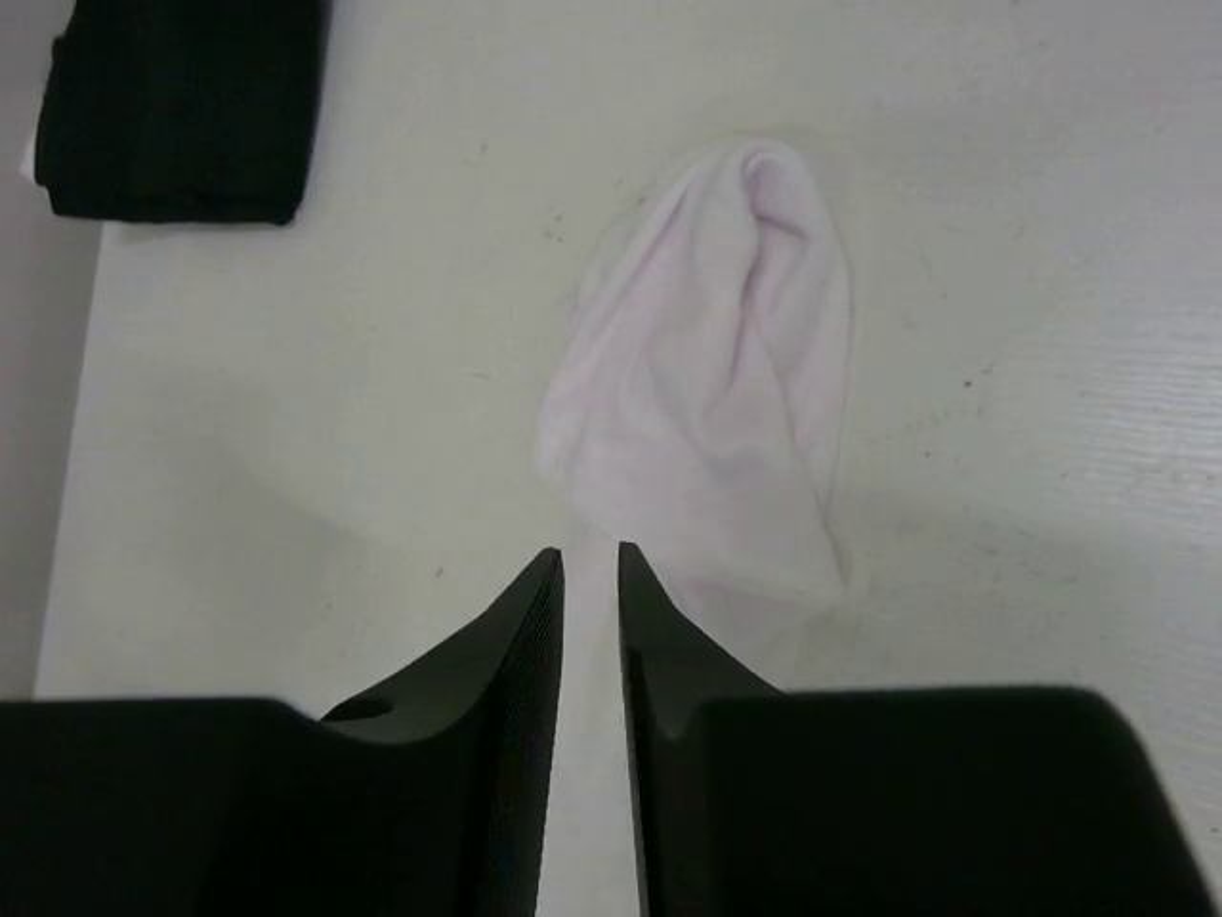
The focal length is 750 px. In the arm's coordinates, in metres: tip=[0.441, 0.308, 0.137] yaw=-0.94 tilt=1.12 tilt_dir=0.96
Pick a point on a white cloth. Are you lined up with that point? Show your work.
White cloth: pixel (690, 428)
Where the gripper would land if lowered vertically: (787, 565)
Error right in the image ≈ -0.032 m
Error up in the image ≈ 0.047 m
Image right, in the arm's axes = (cos(yaw), sin(yaw)) = (cos(-0.94), sin(-0.94)) = (0.590, -0.808)
Image up, in the arm's axes = (-sin(yaw), cos(yaw)) = (0.808, 0.590)
Move = error right × image right + error up × image up = -0.032 × (0.590, -0.808) + 0.047 × (0.808, 0.590) = (0.019, 0.054) m
Goal = tip + move = (0.441, 0.308) + (0.019, 0.054) = (0.460, 0.362) m
Distance to move = √(0.019² + 0.054²) = 0.057 m
Lined up (within 0.02 m)? 0.057 ≥ 0.02, so no
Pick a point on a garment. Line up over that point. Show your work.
Garment: pixel (180, 104)
Where the gripper would land if lowered vertically: (787, 565)
Error right in the image ≈ -0.326 m
Error up in the image ≈ 0.264 m
Image right, in the arm's axes = (cos(yaw), sin(yaw)) = (cos(-0.94), sin(-0.94)) = (0.590, -0.808)
Image up, in the arm's axes = (-sin(yaw), cos(yaw)) = (0.808, 0.590)
Move = error right × image right + error up × image up = -0.326 × (0.590, -0.808) + 0.264 × (0.808, 0.590) = (0.021, 0.419) m
Goal = tip + move = (0.441, 0.308) + (0.021, 0.419) = (0.462, 0.727) m
Distance to move = √(0.021² + 0.419²) = 0.420 m
Lined up to begin with (within 0.02 m)? 0.420 ≥ 0.02, so no
